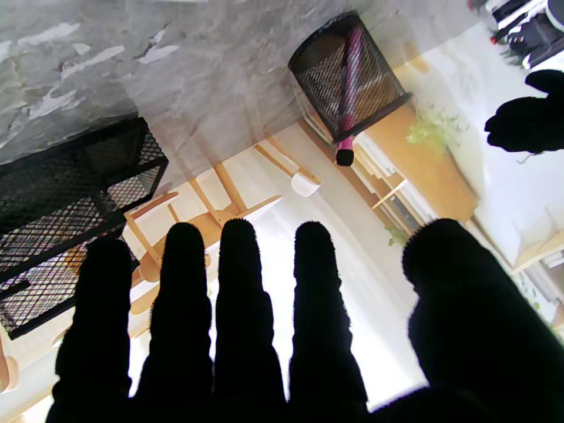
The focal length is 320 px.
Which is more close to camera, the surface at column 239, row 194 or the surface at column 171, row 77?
surface at column 171, row 77

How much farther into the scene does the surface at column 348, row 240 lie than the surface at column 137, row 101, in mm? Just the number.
354

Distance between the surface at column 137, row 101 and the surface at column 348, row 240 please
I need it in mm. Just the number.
435

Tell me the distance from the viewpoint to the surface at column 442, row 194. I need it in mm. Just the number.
678

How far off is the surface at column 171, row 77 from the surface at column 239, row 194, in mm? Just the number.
348

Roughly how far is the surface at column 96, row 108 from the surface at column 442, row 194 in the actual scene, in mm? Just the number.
653

